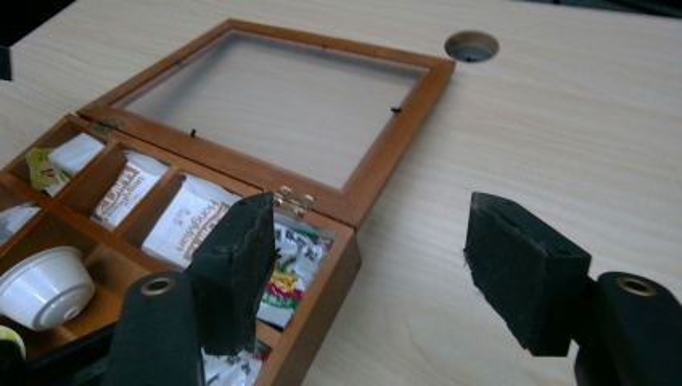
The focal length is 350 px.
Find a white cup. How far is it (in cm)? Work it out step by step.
Location: (44, 285)
Edges: (27, 257), (60, 323)
Apparent size = √((60 − 27)² + (323 − 257)²) = 74 px
Actual size ≈ 4.5 cm
Distance from the camera = focal length × actual size / apparent size = 350 × 4.5 / 74 = 21.3 cm
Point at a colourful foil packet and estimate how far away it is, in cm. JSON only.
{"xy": [298, 266], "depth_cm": 19.1}
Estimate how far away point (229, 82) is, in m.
0.350
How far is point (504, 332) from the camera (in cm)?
19.8
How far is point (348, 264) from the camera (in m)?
0.201
